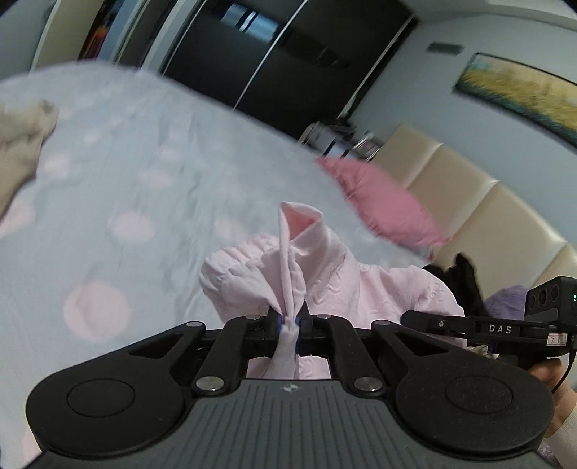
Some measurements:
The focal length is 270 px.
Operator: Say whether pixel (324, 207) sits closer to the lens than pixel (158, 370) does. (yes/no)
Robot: No
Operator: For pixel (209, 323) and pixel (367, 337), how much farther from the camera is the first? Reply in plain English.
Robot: The distance from the camera to pixel (209, 323) exceeds that to pixel (367, 337) by 19.4 centimetres.
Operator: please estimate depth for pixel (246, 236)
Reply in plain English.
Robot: From the lens, pixel (246, 236) is about 46.3 centimetres away.
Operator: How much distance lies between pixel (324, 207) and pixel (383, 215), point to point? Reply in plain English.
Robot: The estimated distance from pixel (383, 215) to pixel (324, 207) is 31.4 centimetres.
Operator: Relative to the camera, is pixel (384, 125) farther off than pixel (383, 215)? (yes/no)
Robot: Yes
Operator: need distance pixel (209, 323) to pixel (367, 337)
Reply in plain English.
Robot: Pixel (209, 323) and pixel (367, 337) sit about 23.3 centimetres from each other.
